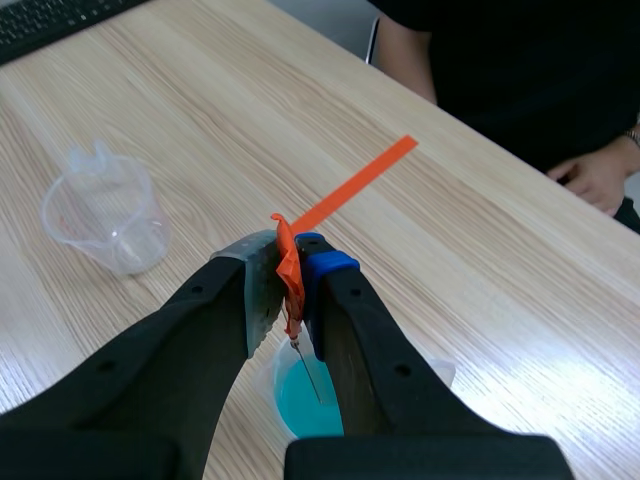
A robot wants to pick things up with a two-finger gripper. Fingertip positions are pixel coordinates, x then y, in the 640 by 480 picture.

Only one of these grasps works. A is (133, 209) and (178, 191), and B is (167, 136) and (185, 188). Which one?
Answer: A

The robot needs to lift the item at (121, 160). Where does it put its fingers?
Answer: [[124, 198], [152, 172]]

